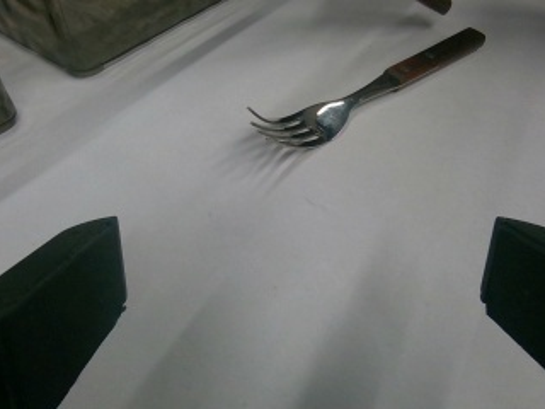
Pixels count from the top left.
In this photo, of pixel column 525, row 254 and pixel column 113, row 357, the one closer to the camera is pixel column 525, row 254.
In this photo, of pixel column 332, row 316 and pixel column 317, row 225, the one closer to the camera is pixel column 332, row 316.
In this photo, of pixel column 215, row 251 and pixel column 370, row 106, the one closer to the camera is pixel column 215, row 251.
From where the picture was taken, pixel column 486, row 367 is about five inches away.
